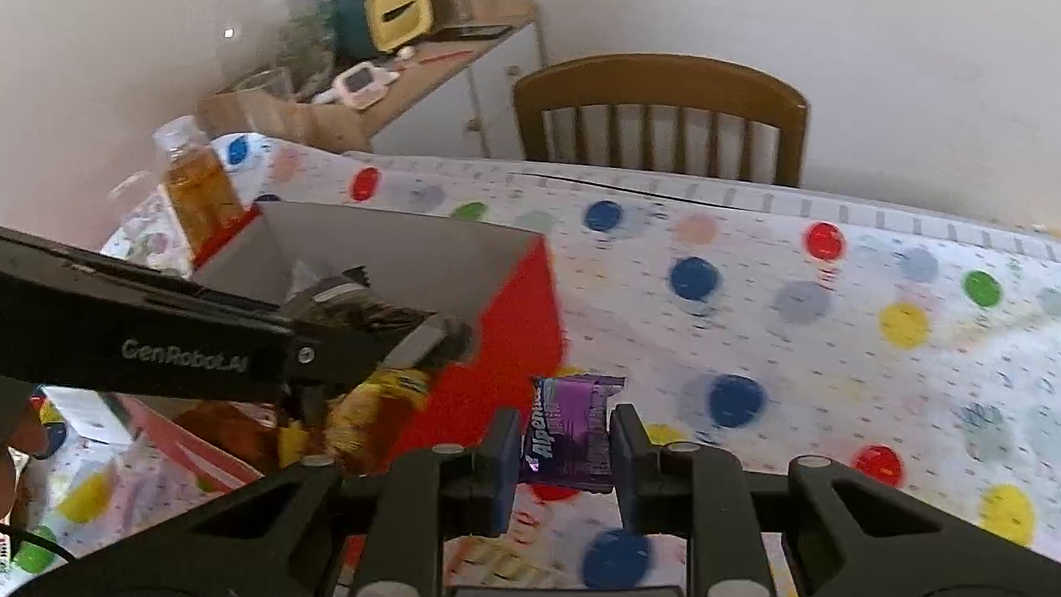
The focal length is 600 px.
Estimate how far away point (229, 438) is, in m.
0.343
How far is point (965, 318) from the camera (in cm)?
39.9
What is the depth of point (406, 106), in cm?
83.5
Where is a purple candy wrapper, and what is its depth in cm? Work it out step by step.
Location: (571, 425)
Opposite edges: (565, 490), (578, 374)
Apparent size = √((578 − 565)² + (490 − 374)²) = 117 px
True size ≈ 2.7 cm
Distance from the camera = focal length × true size / apparent size = 600 × 2.7 / 117 = 13.8 cm
